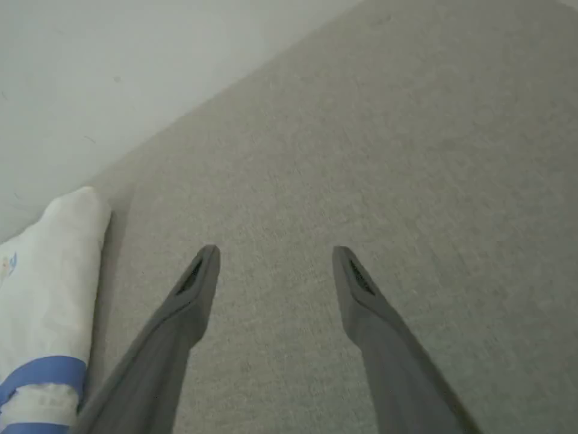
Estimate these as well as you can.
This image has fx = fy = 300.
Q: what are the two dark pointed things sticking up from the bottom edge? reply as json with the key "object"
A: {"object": "gripper fingers"}
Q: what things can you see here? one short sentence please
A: there's a white item with blue bands at the left, a plain grey surface, a pale area behind it, and two dark gripper fingers.
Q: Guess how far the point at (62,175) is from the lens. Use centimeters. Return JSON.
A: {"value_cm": 57}
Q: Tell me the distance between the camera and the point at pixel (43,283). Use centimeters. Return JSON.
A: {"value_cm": 24}
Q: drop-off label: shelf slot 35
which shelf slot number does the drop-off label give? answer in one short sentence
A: the label gives shelf slot 35.
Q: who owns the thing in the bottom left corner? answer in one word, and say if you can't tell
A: unknown
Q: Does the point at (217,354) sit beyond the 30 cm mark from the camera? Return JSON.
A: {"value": false}
